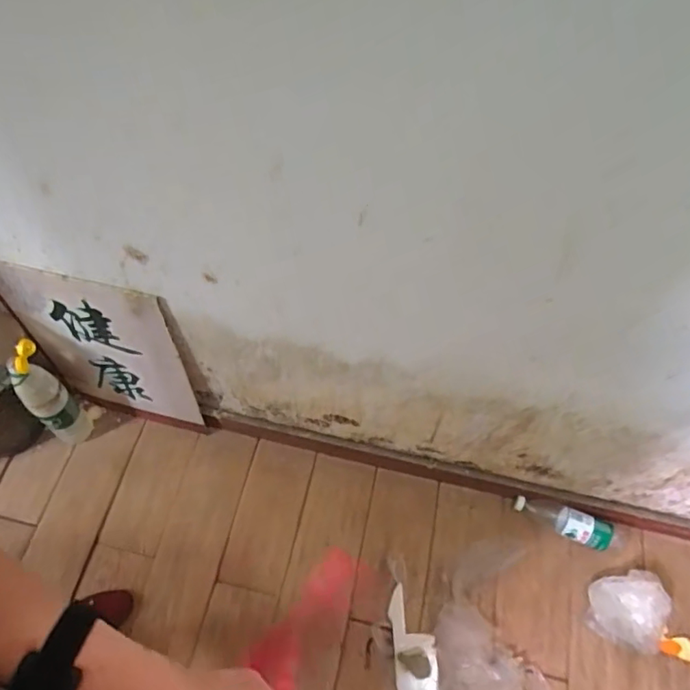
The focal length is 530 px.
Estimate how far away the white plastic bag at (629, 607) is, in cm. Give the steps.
Edge pixels: (587, 611), (671, 611)
Actual size ~ 16.6 cm
Size in pixels = 671 - 587 = 84 px
Depth = focal length * actual size / size in pixels = 530 * 16.6 / 84 = 104.7 cm
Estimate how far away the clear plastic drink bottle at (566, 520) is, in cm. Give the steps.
Edge pixels: (514, 500), (619, 544)
Actual size ~ 24.1 cm
Size in pixels = sqrt((619 - 514)**2 + (544 - 500)**2) = 114 px
Depth = focal length * actual size / size in pixels = 530 * 24.1 / 114 = 112.0 cm
